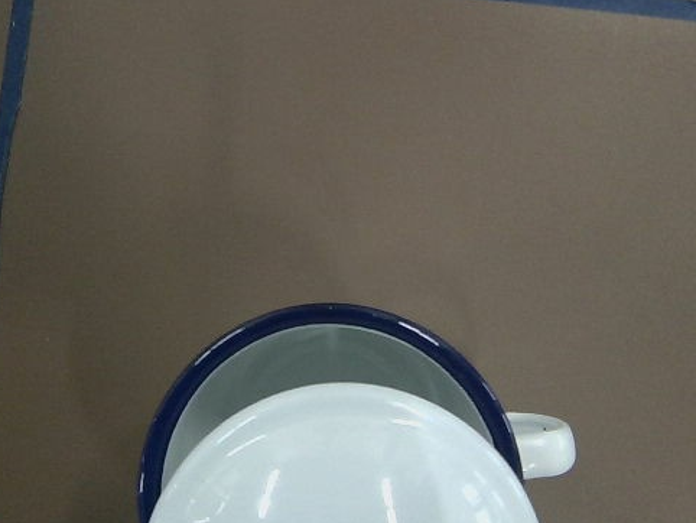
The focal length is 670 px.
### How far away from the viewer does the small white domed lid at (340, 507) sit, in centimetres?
16.2 centimetres

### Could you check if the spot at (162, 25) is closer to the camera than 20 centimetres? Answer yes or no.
no

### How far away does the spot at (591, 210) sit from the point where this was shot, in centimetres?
30.2 centimetres

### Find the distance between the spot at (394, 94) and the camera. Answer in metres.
0.301 metres

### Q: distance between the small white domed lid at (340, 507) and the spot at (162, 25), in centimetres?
23.0 centimetres

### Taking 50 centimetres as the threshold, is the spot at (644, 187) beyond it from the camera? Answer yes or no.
no

